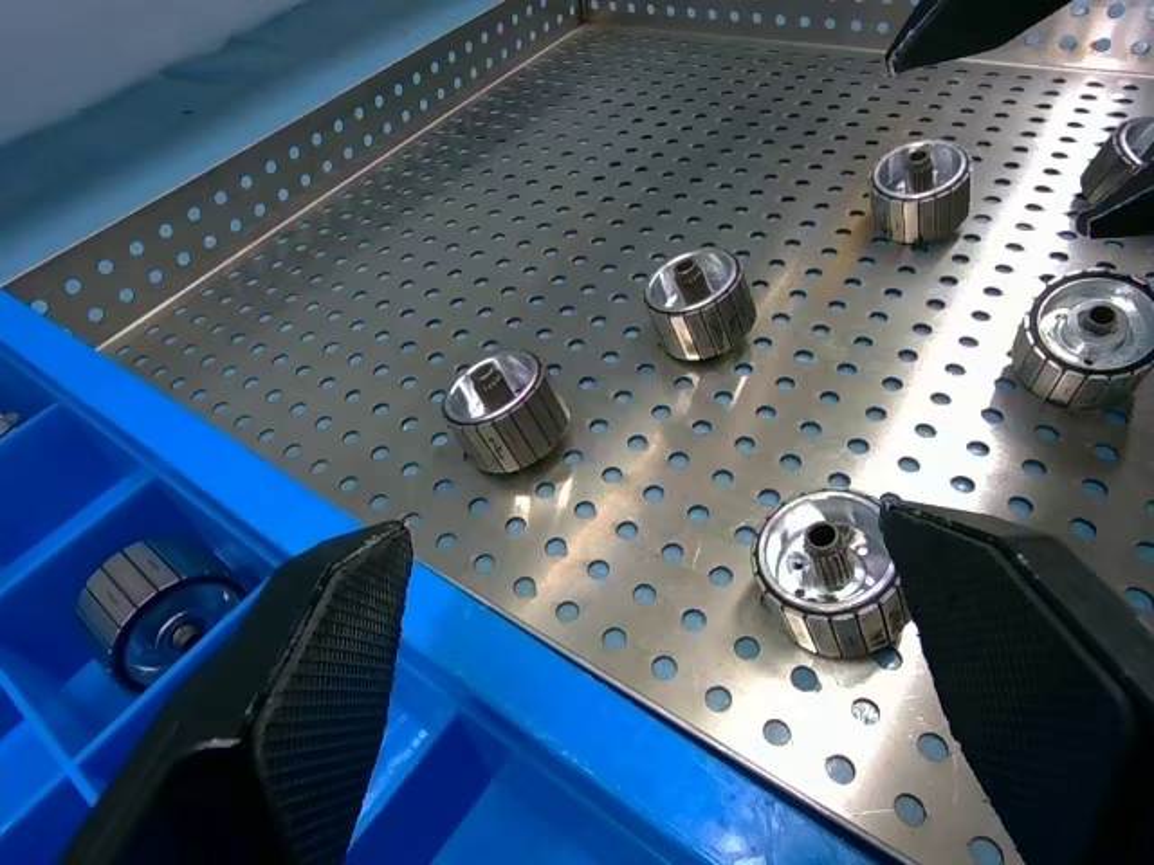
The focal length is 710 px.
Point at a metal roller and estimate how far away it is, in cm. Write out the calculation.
Pixel: (507, 415)
Edge pixels: (459, 439), (551, 386)
Apparent size = √((551 − 459)² + (439 − 386)²) = 106 px
Physical size ≈ 3.6 cm
Depth = focal length × physical size ÷ apparent size = 710 × 3.6 ÷ 106 = 24.1 cm
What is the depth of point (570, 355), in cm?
28.0
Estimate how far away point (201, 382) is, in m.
0.324
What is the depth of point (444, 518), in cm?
23.7
